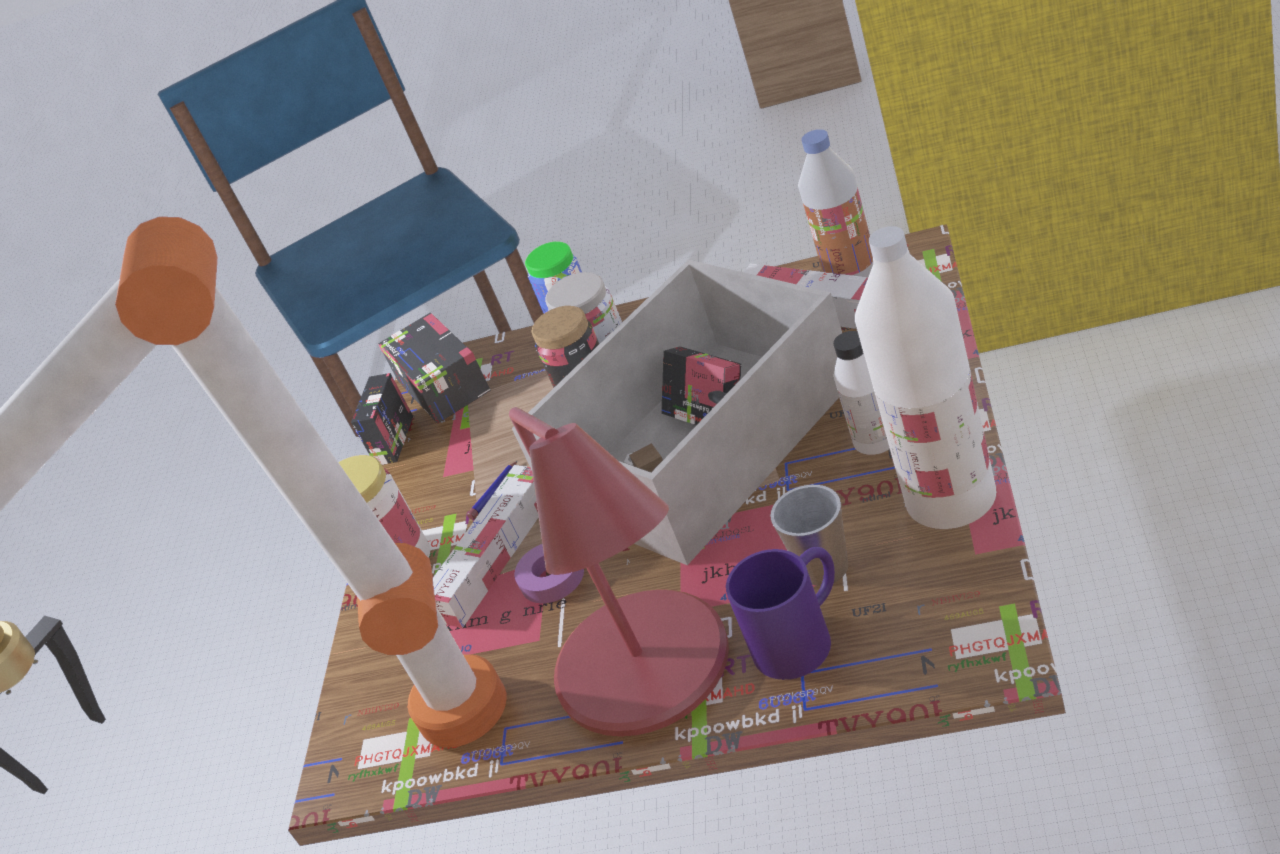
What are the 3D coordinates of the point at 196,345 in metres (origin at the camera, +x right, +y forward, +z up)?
(-0.334, 1.138, 0.061)

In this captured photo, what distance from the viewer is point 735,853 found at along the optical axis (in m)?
2.175

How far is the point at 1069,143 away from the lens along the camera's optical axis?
254.3 cm

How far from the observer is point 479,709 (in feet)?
4.609

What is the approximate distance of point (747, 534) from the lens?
151.8 centimetres

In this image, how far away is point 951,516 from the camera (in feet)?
4.686

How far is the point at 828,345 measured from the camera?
1.595 m

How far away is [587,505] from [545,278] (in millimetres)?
726

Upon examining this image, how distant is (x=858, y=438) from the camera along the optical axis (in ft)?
5.060

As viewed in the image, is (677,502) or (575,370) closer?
(677,502)

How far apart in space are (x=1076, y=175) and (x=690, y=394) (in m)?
1.230

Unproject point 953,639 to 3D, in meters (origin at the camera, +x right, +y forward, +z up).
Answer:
(0.277, 1.338, -0.188)

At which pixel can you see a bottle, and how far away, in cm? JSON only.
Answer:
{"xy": [858, 395], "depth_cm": 149.9}

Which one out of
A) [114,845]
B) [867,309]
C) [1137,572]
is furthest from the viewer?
[114,845]

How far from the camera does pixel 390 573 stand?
4.295 feet

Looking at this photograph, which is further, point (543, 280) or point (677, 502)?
point (543, 280)

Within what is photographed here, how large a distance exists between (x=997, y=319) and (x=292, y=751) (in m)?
1.476

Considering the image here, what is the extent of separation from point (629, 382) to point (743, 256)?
5.576 ft
